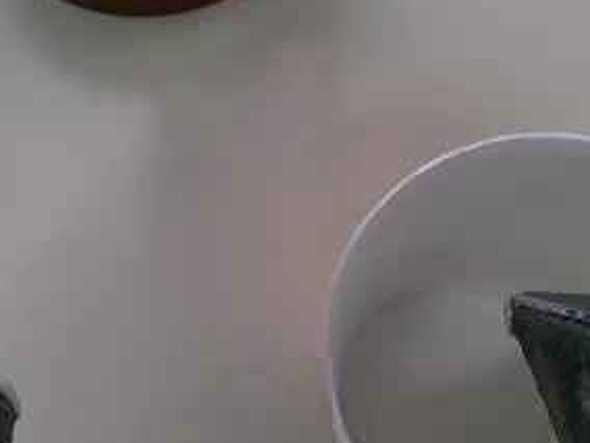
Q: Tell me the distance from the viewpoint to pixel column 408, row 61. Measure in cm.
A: 22.8
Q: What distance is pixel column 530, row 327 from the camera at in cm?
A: 10.3
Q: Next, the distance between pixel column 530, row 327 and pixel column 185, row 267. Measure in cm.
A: 11.8
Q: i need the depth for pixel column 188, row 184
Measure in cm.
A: 21.3
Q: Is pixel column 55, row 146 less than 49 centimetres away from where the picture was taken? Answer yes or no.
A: yes
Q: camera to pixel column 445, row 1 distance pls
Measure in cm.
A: 23.4
